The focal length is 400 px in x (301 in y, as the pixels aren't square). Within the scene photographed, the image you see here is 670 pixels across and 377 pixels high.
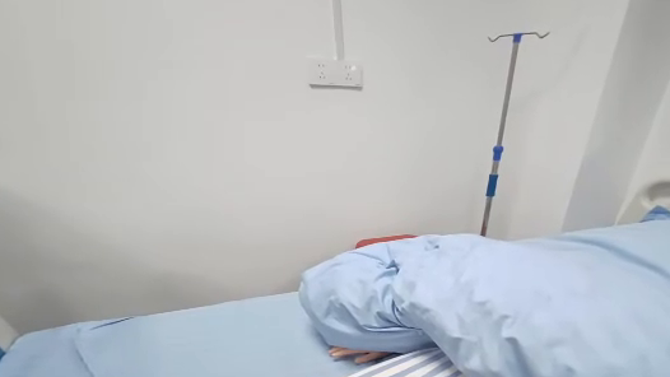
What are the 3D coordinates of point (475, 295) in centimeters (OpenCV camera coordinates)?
(19.1, 18.4, 50.1)

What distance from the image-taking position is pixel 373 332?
0.68m

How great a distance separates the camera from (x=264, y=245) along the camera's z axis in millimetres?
1604

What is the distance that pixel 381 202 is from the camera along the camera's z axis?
155.5 cm

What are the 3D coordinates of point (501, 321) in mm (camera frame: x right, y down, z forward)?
(205, 208, 436)

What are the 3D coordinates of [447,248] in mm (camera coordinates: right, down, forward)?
(196, 132, 683)

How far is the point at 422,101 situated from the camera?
1539 millimetres

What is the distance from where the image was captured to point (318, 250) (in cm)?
159.0

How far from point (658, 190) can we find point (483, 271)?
132.3cm

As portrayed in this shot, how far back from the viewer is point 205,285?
5.174 feet

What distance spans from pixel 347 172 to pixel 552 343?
1.25 m

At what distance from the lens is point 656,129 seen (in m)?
1.44

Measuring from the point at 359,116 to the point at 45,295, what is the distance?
139.9cm

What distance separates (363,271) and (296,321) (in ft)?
1.12

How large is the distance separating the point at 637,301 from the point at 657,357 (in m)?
0.11

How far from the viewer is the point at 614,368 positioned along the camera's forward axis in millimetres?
308

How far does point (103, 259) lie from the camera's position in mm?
1632
